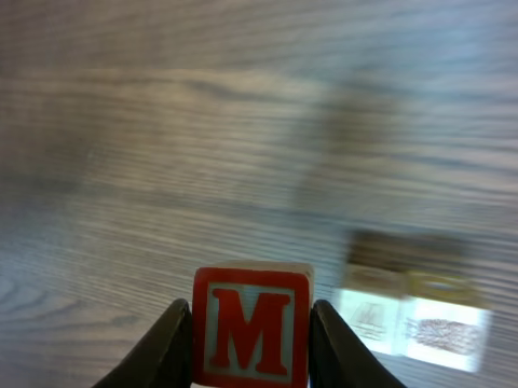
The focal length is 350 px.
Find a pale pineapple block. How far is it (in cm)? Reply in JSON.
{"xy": [448, 316], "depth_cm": 14.8}
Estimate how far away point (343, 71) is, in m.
0.170
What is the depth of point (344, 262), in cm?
18.9
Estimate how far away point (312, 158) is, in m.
0.183
